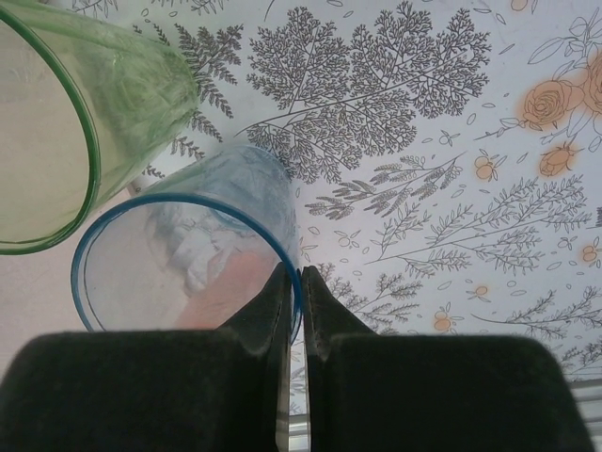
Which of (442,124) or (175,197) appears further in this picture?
(442,124)

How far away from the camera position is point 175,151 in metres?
0.252

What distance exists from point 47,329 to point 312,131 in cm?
29.2

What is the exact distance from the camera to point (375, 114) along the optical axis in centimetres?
23.5

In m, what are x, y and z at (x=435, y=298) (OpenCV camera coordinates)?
(0.105, 0.058, 0.293)

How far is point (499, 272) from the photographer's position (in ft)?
0.919

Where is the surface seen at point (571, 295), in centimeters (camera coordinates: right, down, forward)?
(20.9, 5.5, 28.5)

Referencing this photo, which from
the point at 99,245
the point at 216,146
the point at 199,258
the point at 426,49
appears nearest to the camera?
the point at 99,245

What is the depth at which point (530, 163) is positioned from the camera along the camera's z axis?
0.243 metres

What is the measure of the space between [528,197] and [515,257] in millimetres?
48

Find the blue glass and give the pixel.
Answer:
(178,263)

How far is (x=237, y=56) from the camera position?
0.225 meters

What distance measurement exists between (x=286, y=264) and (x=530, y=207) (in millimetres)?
209

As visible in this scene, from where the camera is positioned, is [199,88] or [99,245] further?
[199,88]

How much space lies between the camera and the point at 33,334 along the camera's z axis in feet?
1.080

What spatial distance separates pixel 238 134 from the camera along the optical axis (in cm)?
24.6

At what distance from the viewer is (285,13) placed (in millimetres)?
214
